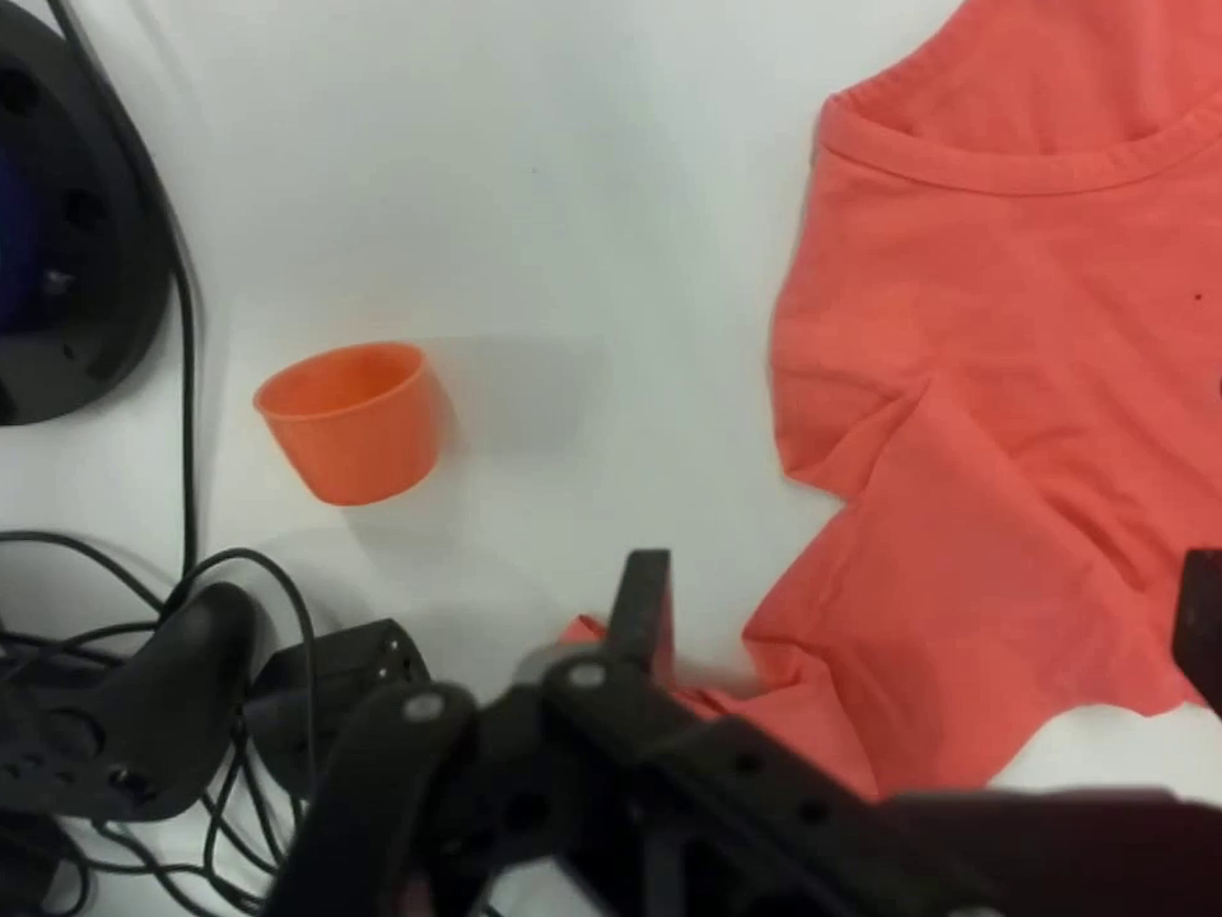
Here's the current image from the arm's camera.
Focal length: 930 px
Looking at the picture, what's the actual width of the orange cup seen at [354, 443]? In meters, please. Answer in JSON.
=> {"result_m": 0.054}
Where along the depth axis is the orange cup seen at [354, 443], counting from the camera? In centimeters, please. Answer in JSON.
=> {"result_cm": 31.1}
